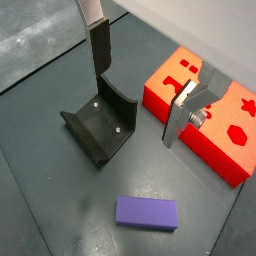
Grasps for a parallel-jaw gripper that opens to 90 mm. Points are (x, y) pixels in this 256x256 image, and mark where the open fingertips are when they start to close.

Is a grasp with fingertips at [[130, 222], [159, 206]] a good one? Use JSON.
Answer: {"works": false, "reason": "too_narrow"}

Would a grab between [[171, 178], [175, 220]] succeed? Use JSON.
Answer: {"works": false, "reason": "finger_hits_object"}

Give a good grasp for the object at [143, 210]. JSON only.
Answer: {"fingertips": [[145, 193], [145, 237]]}

